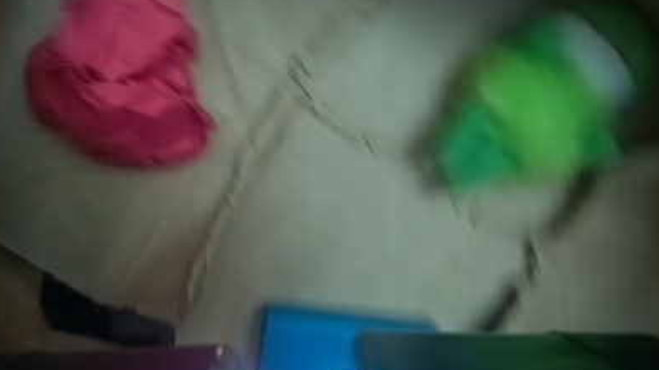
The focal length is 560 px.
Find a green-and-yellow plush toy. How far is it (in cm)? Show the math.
Pixel: (528, 105)
Edges: (422, 137), (653, 60)
Apparent size = √((653 − 422)² + (137 − 60)²) = 243 px
Actual size ≈ 7.2 cm
Distance = focal length × actual size / apparent size = 560 × 7.2 / 243 = 16.6 cm
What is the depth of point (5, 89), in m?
0.18
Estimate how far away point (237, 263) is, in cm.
19.6
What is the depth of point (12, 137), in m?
0.18
